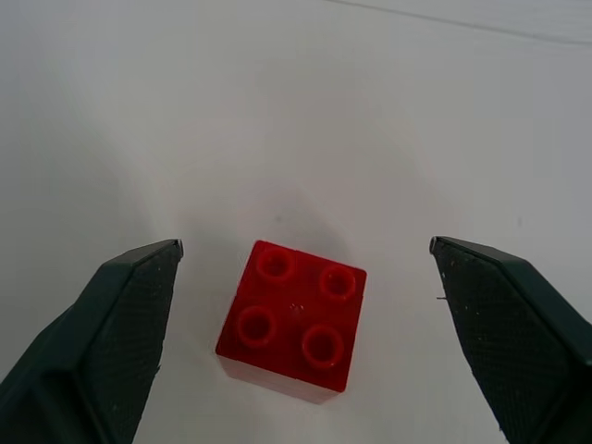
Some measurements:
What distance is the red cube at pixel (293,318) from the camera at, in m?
Approximately 0.097 m
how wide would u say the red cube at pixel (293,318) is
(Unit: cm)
Approximately 3.4 cm
